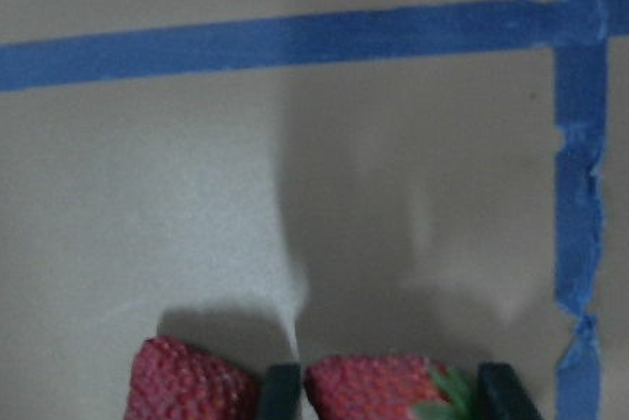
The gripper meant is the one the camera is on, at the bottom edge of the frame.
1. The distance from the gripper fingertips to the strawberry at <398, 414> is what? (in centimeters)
About 3.4 cm
